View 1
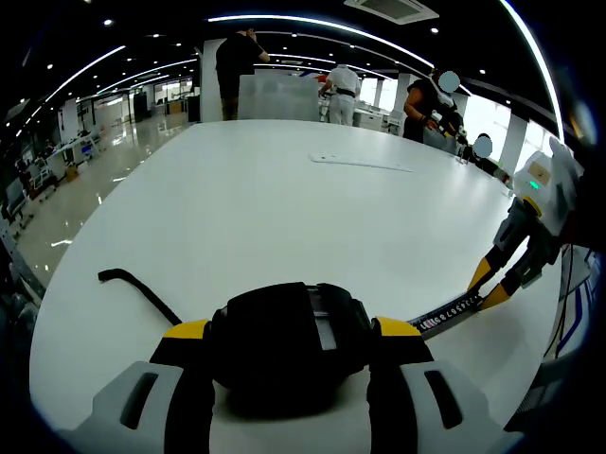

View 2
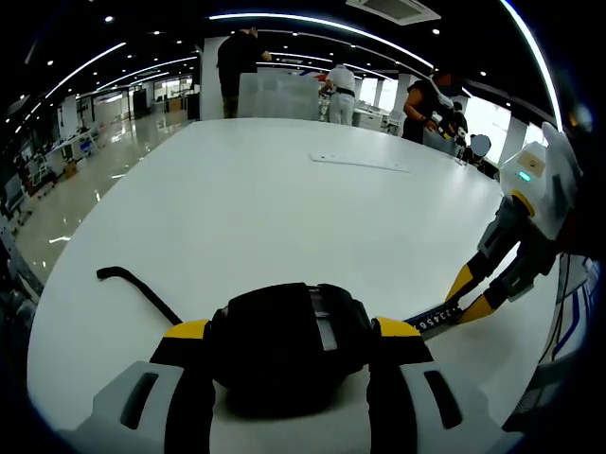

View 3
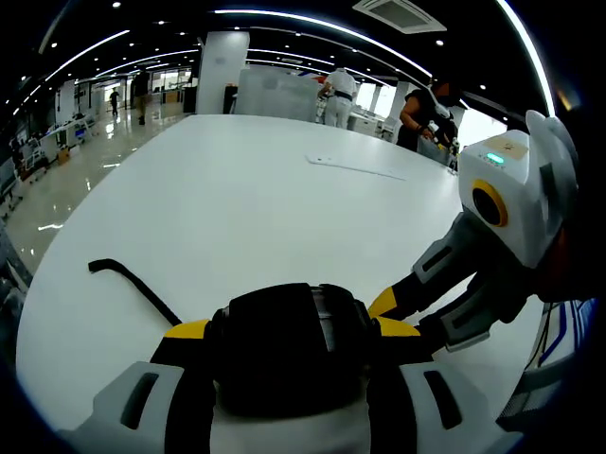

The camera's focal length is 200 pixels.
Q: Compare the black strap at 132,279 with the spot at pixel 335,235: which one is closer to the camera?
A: The black strap at 132,279 sits closer.
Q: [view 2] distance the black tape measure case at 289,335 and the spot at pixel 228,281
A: 12.7 cm
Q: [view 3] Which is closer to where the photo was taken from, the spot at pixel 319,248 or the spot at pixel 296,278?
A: the spot at pixel 296,278
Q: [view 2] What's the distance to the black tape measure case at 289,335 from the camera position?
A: It's about 6.7 cm away.
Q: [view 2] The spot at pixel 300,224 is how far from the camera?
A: Approximately 26.0 cm.
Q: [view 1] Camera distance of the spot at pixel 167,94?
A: The spot at pixel 167,94 sits about 365.6 cm away.
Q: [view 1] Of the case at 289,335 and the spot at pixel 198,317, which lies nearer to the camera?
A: The case at 289,335, I think.
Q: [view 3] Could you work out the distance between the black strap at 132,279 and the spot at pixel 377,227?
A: Around 32.6 cm.
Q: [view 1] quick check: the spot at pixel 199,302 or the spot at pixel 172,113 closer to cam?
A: The spot at pixel 199,302 is closer to the camera.
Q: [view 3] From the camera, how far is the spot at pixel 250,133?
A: I'd say 58.7 cm.
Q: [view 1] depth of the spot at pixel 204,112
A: The spot at pixel 204,112 sits about 360.3 cm away.
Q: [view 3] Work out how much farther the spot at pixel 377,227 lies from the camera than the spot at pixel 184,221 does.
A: 7.7 cm.
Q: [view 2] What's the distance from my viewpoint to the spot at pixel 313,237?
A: 24.6 cm, roughly.
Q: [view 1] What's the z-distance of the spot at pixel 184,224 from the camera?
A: Somewhere near 23.4 cm.
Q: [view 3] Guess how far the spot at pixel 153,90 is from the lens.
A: About 332.9 cm from the camera.
